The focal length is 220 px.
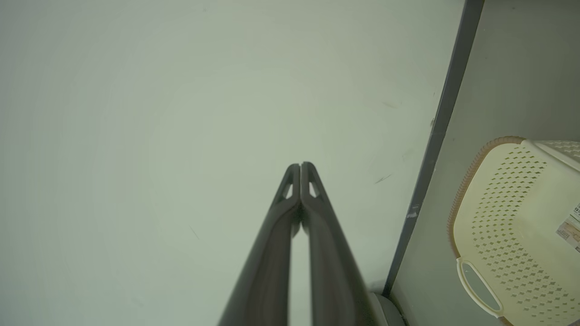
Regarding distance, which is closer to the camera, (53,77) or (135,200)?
(53,77)

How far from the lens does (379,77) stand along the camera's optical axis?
0.523 m

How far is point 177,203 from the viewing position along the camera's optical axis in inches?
26.20

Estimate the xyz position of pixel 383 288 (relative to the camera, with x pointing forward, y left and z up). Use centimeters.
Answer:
(120.9, -50.5, -68.3)

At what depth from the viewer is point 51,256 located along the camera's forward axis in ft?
2.349

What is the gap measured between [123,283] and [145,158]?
0.632 metres

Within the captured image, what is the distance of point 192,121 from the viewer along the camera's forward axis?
1.724 feet

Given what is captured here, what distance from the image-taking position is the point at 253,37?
441 millimetres

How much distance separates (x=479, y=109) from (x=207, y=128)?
0.648 m

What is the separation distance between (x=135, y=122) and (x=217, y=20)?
29.6 centimetres

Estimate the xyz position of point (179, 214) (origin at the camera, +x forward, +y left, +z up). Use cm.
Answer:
(69.2, 34.5, -16.1)

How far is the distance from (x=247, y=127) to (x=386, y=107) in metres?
0.356

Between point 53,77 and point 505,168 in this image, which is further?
point 53,77

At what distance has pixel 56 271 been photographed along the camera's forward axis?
2.500 feet

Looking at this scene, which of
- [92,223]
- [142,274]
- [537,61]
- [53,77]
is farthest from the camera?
[142,274]

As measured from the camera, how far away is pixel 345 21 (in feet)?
1.461

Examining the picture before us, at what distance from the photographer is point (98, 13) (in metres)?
0.378

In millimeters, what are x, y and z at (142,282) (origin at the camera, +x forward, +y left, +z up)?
(863, 587, -472)

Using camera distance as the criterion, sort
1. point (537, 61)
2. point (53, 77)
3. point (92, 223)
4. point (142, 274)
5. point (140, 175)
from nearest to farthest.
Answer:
1. point (537, 61)
2. point (53, 77)
3. point (140, 175)
4. point (92, 223)
5. point (142, 274)

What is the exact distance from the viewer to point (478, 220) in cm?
44.7

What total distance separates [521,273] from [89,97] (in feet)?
3.063

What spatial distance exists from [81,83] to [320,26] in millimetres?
503
